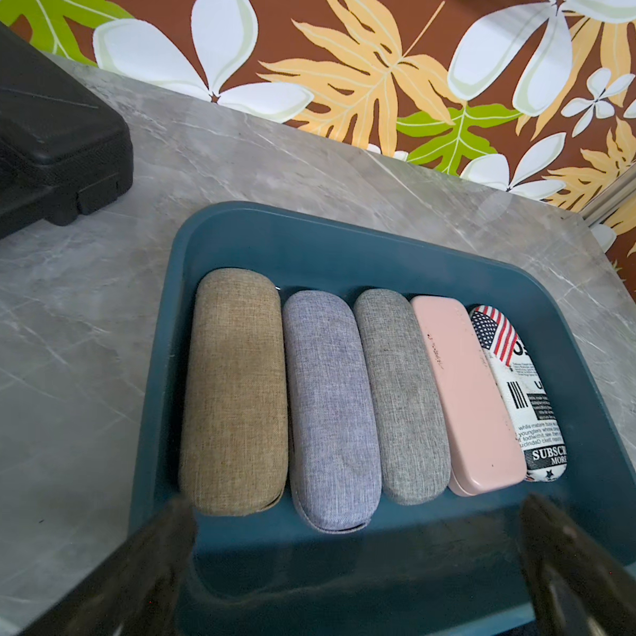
Prompt: Teleop check: in the wrist view, should I jog up or down to line up with the dark teal storage box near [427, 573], and how far? Give it in centimeters.
Response: 17.3 centimetres down

Prompt: What's the lateral misalignment of the dark teal storage box relative to the jaws? Give it in centimeters.
Response: 5.0 centimetres right

Prompt: Forward distance along the gripper's pointing direction, fingertips to the dark teal storage box? Give it in centimeters.
Response: 8.2 centimetres

